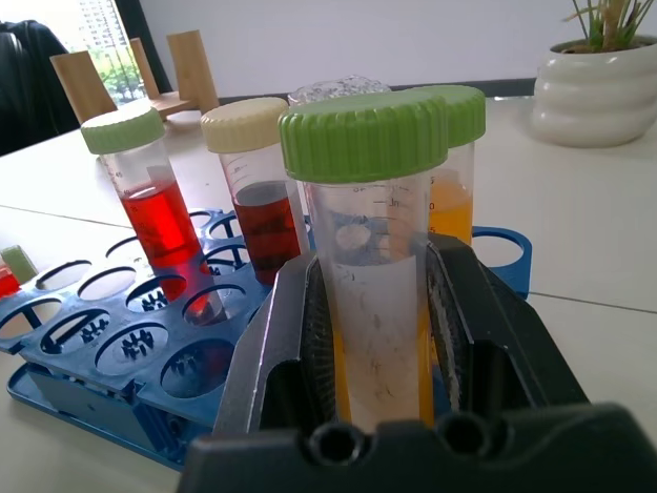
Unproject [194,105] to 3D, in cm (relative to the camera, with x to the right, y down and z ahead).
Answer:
(-21.7, -22.9, 67.0)

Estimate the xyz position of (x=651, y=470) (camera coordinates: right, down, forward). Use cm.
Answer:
(3.7, 2.6, 4.8)

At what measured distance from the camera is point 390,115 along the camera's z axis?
0.231 feet

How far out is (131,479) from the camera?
0.544 feet

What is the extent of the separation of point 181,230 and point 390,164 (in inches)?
6.36

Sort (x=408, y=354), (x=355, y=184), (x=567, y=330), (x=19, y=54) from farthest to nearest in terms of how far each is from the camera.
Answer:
(x=19, y=54) > (x=567, y=330) > (x=408, y=354) > (x=355, y=184)

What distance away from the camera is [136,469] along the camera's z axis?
17.0 cm

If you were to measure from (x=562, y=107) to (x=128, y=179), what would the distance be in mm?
378

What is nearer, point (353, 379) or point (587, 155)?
point (353, 379)

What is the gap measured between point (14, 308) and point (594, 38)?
0.49m

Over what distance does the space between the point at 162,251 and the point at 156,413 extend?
0.270 feet

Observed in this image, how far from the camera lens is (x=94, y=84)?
624 millimetres

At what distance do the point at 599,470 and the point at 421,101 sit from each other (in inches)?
2.34

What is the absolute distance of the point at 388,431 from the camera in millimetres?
57

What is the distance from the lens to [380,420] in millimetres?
102

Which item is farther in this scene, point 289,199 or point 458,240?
point 289,199

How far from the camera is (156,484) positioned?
6.44 inches

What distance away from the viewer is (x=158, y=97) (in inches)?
28.84

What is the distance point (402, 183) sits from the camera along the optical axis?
0.08 metres

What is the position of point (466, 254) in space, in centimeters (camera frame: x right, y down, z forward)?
(2.8, 0.2, 8.6)

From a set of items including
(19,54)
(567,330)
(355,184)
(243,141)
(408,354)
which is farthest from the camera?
(19,54)

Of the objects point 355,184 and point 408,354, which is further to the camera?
point 408,354

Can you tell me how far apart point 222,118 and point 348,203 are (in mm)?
90
